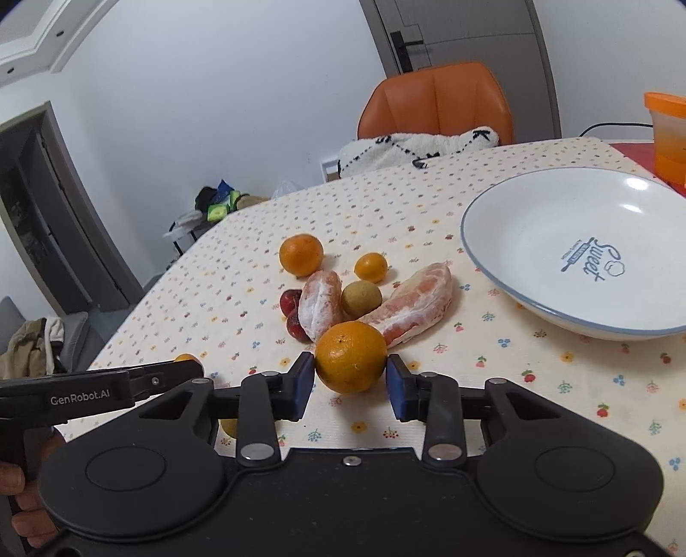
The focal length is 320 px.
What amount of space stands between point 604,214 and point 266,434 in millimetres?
288

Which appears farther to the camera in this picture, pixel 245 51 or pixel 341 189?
pixel 245 51

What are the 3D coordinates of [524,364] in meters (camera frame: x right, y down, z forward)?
(0.092, 0.043, 0.150)

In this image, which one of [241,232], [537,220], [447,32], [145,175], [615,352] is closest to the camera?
[615,352]

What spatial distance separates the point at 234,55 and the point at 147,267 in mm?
1916

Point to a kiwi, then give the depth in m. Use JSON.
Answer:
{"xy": [361, 299], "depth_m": 0.214}

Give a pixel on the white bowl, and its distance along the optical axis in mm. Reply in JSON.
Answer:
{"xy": [515, 257], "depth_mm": 209}

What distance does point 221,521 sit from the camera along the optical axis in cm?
3.7

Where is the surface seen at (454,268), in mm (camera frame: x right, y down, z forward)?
(78, -12, 237)

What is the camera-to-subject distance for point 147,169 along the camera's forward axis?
185.9 cm

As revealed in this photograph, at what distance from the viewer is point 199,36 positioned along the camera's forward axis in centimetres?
128.8

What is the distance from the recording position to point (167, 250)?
227.1cm

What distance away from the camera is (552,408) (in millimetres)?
68

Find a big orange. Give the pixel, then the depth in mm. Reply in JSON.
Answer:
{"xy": [350, 357], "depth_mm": 139}

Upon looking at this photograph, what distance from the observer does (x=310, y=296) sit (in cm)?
20.3

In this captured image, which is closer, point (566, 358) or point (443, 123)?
point (566, 358)

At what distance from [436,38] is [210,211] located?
1.60 metres

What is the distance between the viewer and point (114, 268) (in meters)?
2.23

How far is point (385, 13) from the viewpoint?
45.61 inches

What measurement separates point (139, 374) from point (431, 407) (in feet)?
0.46
